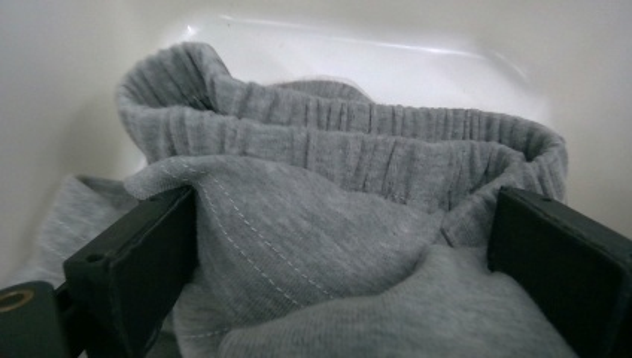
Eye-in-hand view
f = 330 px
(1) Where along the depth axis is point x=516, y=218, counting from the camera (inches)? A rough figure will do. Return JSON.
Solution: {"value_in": 3}
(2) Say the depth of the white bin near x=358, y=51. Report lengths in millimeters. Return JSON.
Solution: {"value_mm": 162}
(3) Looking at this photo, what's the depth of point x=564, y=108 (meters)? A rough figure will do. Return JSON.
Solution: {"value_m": 0.16}
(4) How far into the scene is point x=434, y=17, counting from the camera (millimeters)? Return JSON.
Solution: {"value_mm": 171}
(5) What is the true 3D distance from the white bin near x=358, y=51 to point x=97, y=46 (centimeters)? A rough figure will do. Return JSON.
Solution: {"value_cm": 11}
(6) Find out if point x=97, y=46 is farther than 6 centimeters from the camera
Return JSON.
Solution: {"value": true}
